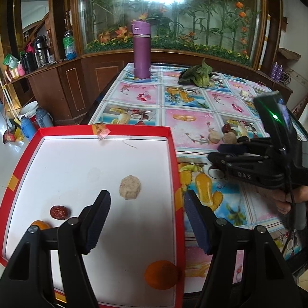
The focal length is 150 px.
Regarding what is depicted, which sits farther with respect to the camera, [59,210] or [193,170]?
[193,170]

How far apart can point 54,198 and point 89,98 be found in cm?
148.0

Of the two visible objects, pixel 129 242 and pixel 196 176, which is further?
pixel 196 176

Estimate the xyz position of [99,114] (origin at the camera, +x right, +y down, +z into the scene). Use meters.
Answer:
(-0.120, -0.087, 0.300)

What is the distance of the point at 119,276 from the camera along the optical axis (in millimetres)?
113

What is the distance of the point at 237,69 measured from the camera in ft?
3.60

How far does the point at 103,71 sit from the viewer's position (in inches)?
45.55

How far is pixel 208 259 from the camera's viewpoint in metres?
0.14

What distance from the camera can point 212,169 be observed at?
9.19 inches

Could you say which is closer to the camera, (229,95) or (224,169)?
(224,169)

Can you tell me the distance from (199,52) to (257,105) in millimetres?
1349

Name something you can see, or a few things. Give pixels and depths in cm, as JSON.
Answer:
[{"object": "red date", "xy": [60, 212], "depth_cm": 14.1}, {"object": "beige cake", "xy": [130, 187], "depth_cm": 17.1}]

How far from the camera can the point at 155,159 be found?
226 millimetres

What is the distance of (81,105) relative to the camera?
4.471ft

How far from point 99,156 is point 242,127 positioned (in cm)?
33.7

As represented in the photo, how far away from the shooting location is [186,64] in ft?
3.65

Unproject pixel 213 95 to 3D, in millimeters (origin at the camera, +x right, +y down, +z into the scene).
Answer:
(196, -191, 425)

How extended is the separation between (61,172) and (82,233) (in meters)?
0.17
